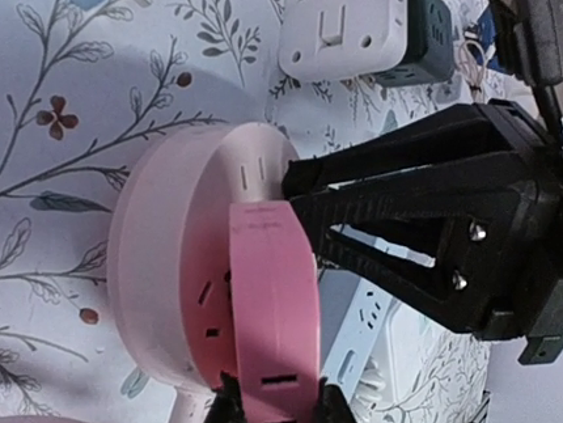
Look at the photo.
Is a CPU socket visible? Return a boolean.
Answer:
False
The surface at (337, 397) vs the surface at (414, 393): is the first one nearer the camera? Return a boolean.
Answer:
True
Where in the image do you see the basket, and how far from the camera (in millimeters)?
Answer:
No basket in view, so I can't say.
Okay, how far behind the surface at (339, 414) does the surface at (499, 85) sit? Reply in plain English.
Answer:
427 mm, approximately.
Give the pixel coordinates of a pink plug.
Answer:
(272, 316)
